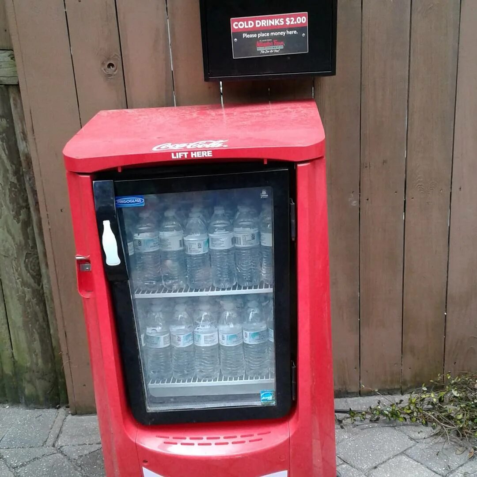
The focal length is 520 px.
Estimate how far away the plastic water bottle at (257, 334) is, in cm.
222.1
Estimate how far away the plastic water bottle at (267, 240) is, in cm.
205.3
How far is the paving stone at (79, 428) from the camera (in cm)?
284.2
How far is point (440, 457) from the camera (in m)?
2.547
